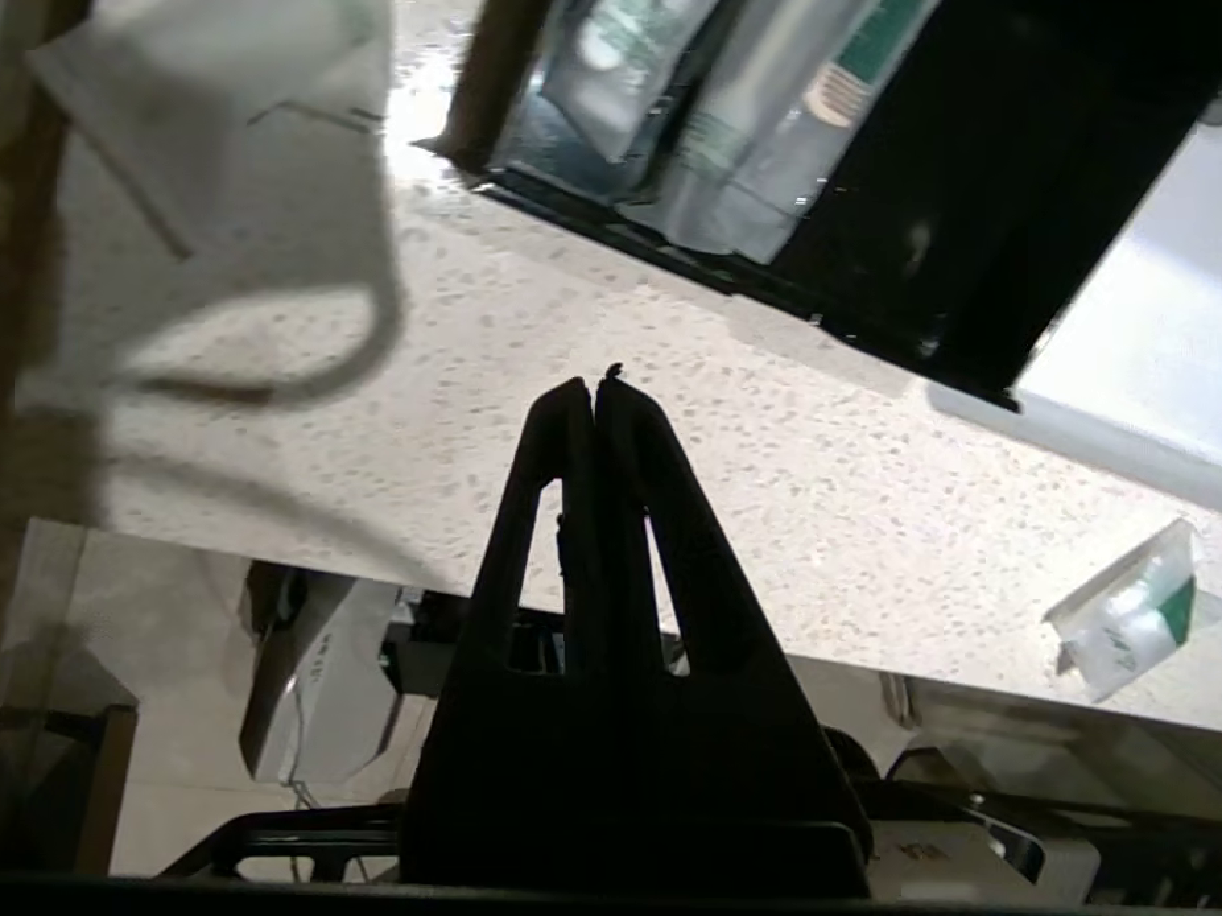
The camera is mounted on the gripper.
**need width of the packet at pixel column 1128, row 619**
The packet at pixel column 1128, row 619: about 5.1 cm.

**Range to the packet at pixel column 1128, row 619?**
41.6 cm from the camera.

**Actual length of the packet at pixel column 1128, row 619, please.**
About 8.1 cm.

